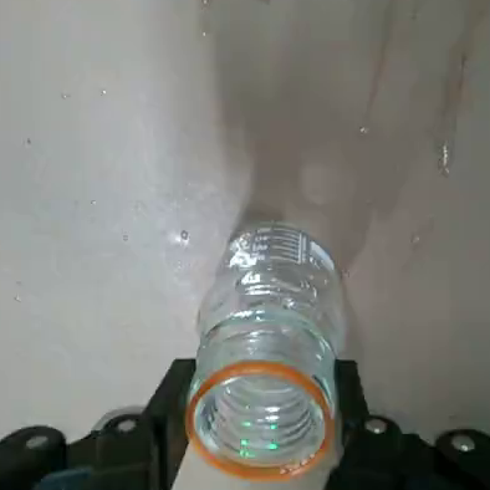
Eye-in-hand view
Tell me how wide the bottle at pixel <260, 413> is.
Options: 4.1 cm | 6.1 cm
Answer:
4.1 cm
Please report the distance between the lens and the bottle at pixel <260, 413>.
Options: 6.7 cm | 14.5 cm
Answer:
14.5 cm
